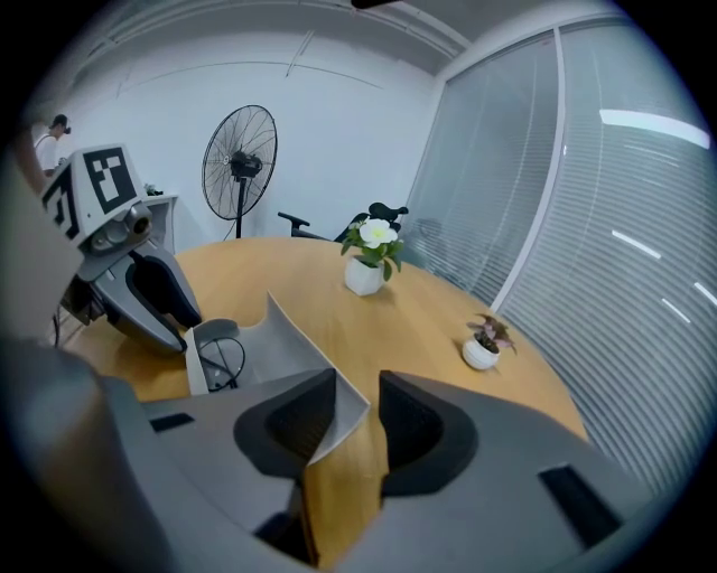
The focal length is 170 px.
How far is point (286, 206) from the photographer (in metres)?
1.356

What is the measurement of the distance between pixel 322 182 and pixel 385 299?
1.384m

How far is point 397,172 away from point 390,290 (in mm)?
1357

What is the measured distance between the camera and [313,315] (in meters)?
0.251

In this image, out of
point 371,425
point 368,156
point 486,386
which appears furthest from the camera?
point 368,156

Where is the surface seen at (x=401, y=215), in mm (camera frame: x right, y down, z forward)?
(353, -647, 1409)

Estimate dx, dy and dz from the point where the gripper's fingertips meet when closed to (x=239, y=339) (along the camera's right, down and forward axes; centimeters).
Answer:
(-12.5, 0.2, 4.9)

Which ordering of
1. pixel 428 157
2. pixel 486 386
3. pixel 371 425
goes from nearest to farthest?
pixel 371 425
pixel 486 386
pixel 428 157

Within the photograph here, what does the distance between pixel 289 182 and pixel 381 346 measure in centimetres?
159.0

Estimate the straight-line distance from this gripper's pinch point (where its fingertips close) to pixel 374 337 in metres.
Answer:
0.146

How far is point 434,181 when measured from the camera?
1.045 meters

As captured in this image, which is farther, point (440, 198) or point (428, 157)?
point (428, 157)

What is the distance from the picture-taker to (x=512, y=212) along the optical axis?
53.2cm

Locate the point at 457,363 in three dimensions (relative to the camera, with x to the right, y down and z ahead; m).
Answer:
(0.157, 0.123, 0.243)

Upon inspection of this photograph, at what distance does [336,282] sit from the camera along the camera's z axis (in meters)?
0.375

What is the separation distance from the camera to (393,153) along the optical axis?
123.1cm

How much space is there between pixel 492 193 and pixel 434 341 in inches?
31.97

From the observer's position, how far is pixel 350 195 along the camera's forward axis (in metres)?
1.372

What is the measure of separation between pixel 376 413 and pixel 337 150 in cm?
169.1

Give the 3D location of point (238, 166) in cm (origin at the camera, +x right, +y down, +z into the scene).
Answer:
(-81.3, -80.6, 82.1)

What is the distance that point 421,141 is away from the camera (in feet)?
3.849

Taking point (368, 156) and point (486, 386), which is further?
point (368, 156)

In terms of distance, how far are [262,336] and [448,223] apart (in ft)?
3.451

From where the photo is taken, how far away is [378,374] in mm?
190

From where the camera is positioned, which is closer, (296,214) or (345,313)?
(345,313)

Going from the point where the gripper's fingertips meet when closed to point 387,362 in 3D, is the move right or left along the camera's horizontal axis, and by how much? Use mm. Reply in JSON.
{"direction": "right", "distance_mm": 40}

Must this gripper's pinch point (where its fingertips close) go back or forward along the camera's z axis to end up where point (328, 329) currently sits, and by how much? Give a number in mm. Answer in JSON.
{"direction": "forward", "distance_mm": 128}
